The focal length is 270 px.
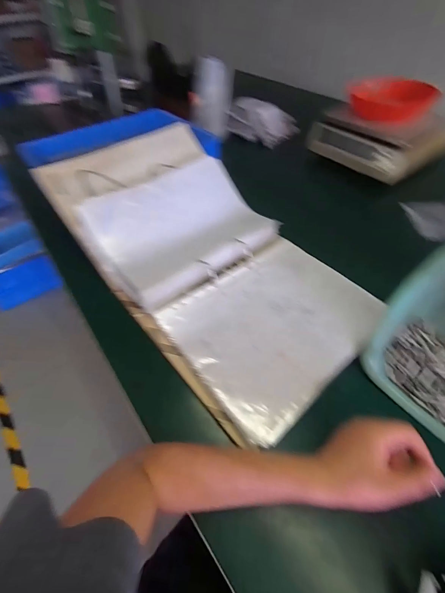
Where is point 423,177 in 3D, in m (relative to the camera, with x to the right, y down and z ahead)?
(0.547, -0.324, 0.741)

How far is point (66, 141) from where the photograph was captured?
0.641 metres

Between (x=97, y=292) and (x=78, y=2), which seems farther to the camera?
(x=78, y=2)

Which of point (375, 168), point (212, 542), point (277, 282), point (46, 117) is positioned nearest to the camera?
point (212, 542)

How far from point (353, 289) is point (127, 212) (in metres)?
0.416

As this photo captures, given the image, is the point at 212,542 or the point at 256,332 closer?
the point at 212,542

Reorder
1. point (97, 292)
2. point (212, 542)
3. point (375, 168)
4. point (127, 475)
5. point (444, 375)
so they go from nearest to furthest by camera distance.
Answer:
point (127, 475)
point (212, 542)
point (444, 375)
point (97, 292)
point (375, 168)

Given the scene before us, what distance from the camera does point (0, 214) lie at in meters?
1.635

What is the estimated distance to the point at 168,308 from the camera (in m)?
0.444

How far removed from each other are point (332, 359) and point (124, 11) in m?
1.442

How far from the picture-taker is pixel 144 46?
1151mm

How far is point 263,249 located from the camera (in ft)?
1.771

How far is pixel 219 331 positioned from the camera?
427 mm

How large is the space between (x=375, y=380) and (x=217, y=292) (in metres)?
0.269

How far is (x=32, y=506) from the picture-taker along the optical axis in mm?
173

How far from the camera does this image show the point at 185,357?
0.411m

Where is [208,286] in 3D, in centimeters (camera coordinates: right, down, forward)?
(-2.4, -1.8, 47.2)

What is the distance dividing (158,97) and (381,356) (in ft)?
4.943

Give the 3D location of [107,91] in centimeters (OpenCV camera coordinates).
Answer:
(-38.9, -69.4, 92.3)

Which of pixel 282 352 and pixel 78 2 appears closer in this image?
pixel 282 352

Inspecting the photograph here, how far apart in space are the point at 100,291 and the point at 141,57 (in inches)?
47.09

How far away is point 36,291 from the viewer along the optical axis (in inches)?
52.39

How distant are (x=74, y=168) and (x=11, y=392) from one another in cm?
107.4
